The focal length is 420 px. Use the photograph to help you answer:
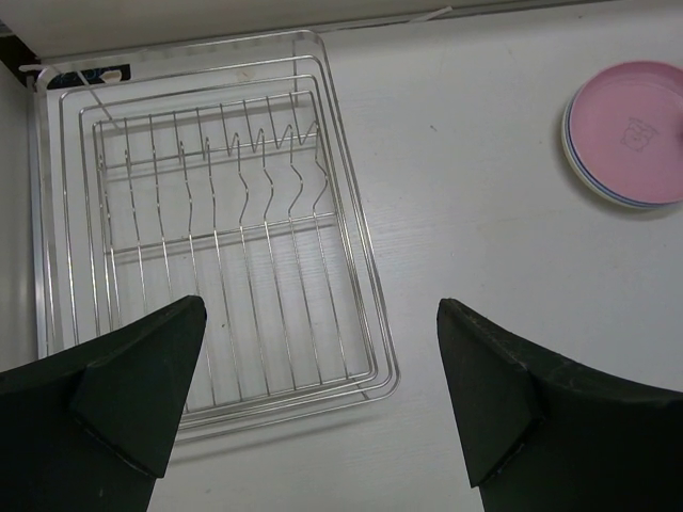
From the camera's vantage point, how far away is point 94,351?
9.3 centimetres

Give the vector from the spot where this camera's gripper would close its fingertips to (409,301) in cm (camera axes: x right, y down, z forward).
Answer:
(9.9, 3.4, 36.7)

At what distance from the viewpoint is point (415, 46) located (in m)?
0.60

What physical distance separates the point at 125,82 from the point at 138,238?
220 millimetres

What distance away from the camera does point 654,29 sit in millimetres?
624

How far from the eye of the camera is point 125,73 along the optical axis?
0.56 metres

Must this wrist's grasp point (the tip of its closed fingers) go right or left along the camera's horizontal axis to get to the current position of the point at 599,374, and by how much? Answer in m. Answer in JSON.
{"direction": "right", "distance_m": 0.056}

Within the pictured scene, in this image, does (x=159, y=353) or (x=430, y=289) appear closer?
(x=159, y=353)

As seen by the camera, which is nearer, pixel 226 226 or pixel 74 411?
pixel 74 411

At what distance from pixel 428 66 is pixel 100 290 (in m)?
0.53

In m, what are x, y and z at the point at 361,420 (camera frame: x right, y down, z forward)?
(0.032, 0.186, 0.484)

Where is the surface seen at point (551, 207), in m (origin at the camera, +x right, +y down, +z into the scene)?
(0.290, -0.070, 0.554)

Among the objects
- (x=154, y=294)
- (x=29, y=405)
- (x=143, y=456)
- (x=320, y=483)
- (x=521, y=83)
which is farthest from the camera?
(x=521, y=83)

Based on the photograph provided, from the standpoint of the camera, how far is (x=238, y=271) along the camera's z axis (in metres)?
0.51

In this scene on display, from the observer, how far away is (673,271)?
1.781 ft

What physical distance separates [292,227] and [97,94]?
321mm

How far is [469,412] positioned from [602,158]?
59.2 cm

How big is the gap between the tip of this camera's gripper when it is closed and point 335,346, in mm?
361

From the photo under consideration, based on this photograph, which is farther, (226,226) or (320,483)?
(226,226)

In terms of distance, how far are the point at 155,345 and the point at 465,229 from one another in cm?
48.5

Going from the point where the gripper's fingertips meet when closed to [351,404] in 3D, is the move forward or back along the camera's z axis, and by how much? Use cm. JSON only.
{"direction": "forward", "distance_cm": 33.6}

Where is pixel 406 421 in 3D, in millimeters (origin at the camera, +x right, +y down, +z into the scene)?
(85, 188, 486)

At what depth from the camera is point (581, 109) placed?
1.895 ft

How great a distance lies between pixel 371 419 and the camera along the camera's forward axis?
485 millimetres

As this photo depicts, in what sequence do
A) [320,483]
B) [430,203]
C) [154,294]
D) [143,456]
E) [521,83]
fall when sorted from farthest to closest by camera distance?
[521,83], [430,203], [154,294], [320,483], [143,456]

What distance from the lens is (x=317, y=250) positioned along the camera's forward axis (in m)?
0.52

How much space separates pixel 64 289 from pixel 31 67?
0.31 meters
